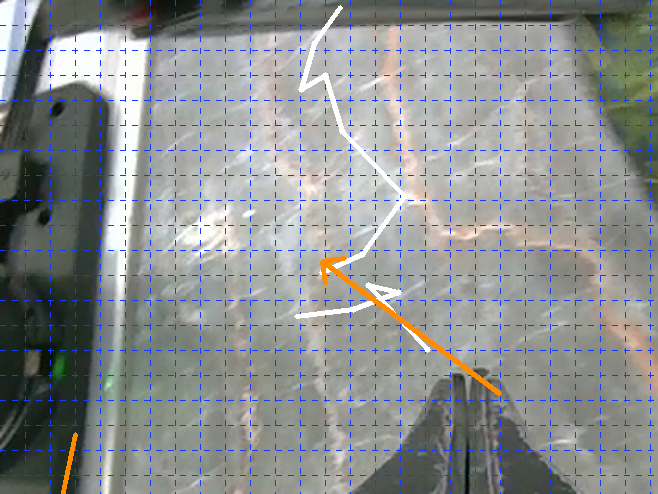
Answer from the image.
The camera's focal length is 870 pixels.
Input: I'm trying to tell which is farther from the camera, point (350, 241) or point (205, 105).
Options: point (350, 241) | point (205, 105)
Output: point (205, 105)
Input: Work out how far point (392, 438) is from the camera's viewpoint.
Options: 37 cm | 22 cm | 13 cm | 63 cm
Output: 22 cm
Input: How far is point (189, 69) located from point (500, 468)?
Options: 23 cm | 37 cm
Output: 23 cm
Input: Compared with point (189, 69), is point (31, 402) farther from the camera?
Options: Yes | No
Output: No
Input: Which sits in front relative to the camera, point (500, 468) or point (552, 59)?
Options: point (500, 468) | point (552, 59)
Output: point (500, 468)
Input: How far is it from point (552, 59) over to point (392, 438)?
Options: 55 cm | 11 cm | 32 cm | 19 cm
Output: 11 cm
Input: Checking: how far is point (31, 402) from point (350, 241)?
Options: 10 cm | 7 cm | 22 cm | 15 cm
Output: 10 cm
